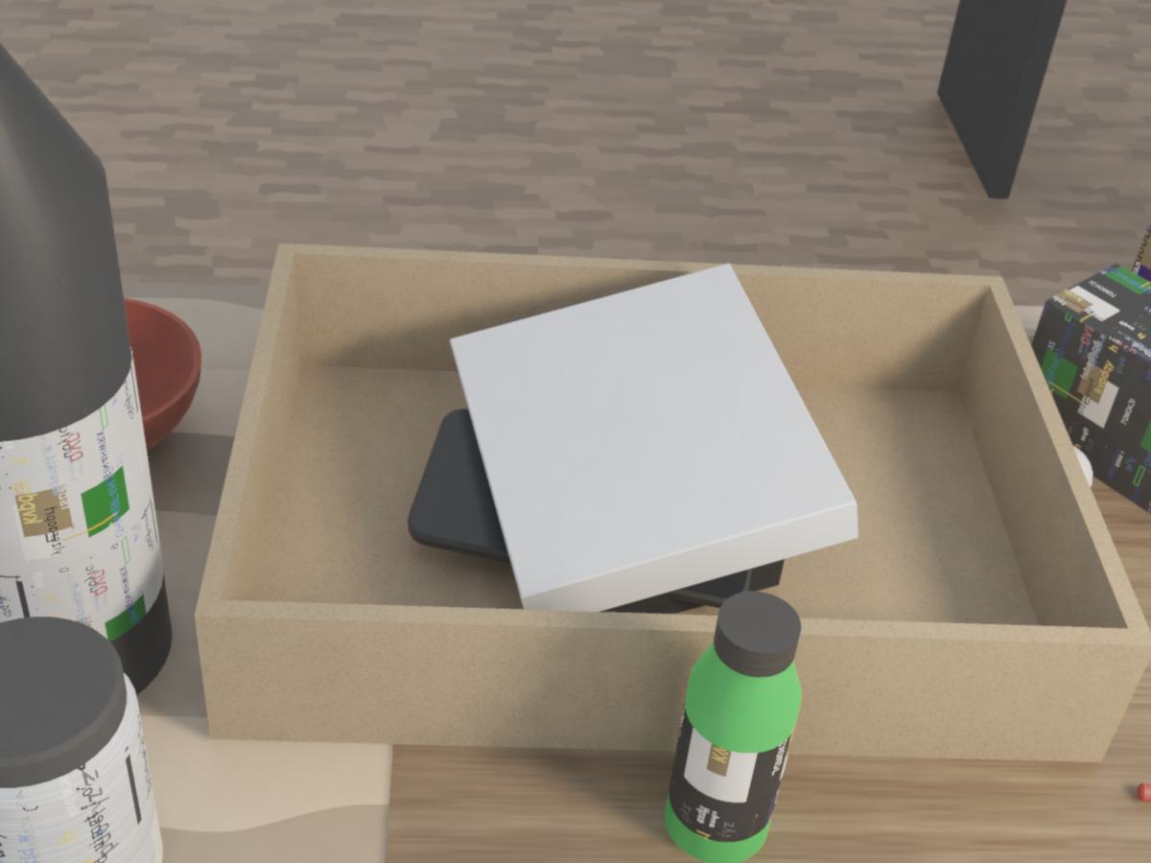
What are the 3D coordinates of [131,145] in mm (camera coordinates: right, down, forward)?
(-718, -464, 2470)

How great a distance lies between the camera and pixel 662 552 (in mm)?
630

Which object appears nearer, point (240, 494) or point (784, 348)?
point (240, 494)

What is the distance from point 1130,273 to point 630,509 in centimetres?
33.6

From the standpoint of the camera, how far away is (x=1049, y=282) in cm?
235.4

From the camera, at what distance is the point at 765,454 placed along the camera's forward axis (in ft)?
2.17

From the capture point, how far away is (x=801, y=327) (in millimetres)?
817

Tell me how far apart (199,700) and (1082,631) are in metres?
0.37

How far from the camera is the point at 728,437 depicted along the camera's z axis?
672 millimetres

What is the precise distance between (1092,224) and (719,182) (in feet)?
2.00

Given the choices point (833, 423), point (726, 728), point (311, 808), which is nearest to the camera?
point (726, 728)

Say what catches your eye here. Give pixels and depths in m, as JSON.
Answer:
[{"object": "box", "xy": [646, 445], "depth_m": 0.677}]

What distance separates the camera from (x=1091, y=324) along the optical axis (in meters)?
0.77

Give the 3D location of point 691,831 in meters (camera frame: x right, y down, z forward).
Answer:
(0.045, 0.157, 0.599)

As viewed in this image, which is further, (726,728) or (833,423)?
(833,423)

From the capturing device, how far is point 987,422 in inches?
31.39

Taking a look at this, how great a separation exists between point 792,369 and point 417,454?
0.698 feet

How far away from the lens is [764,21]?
3.00 metres
